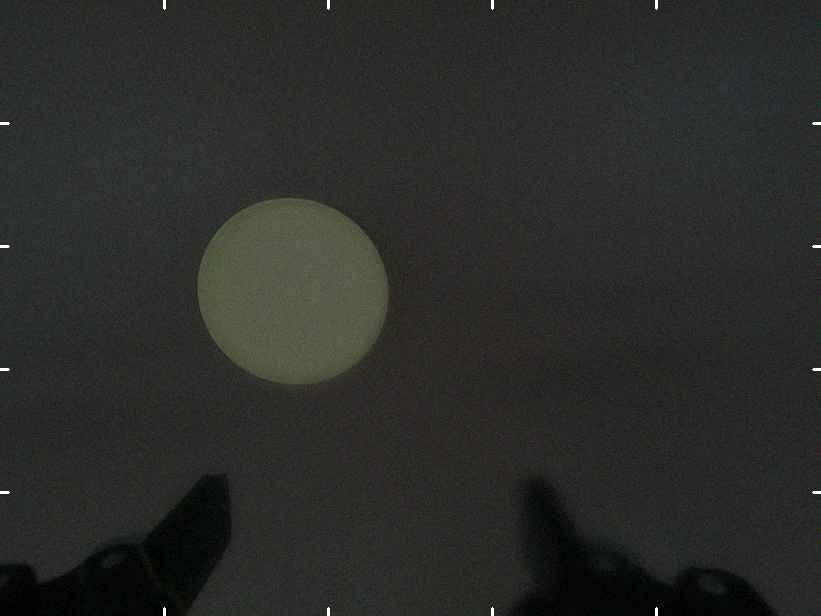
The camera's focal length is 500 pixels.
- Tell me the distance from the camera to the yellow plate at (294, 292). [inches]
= 19.7
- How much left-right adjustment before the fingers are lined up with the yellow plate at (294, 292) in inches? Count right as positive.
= -4.2
